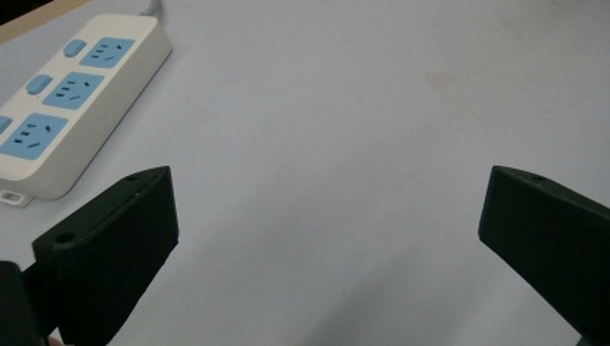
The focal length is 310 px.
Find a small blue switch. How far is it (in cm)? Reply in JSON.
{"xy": [76, 45], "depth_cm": 24.7}
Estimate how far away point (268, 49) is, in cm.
26.6
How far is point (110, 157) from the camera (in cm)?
22.4
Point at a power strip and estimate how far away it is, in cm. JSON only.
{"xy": [62, 114], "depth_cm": 20.9}
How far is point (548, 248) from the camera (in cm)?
7.3
